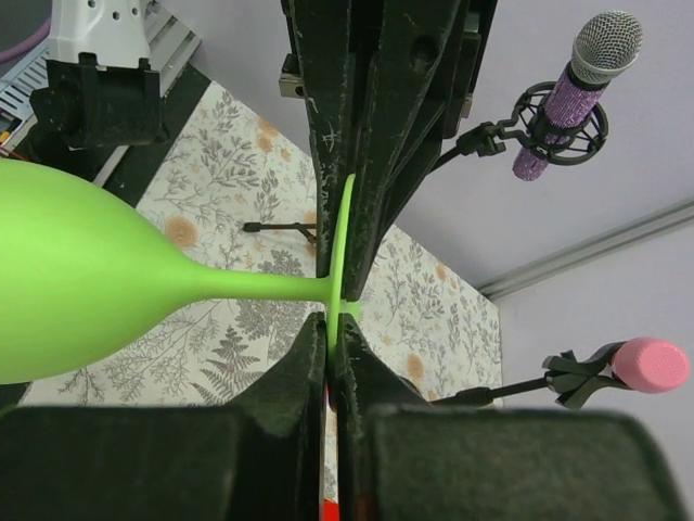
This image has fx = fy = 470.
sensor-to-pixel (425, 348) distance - 76.4cm
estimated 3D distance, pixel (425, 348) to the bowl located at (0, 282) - 68.9cm
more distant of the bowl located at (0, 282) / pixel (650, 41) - pixel (650, 41)
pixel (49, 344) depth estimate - 13.7cm
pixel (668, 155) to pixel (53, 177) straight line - 81.6cm
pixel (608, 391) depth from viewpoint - 73.2cm
